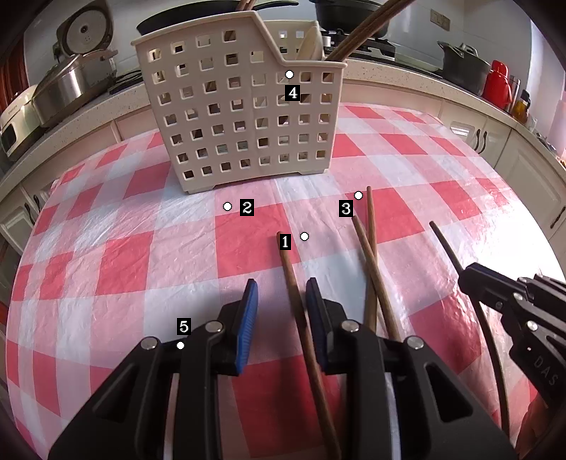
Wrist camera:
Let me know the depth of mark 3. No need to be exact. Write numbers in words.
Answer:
nineteen centimetres
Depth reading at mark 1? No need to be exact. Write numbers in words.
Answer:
sixteen centimetres
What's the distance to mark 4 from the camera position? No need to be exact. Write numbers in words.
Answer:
twelve centimetres
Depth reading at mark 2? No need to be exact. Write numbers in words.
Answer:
eighteen centimetres
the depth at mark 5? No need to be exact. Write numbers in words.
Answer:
seven centimetres
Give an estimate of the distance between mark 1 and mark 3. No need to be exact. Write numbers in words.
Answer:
seven centimetres
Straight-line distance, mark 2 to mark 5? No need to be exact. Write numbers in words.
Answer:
thirteen centimetres
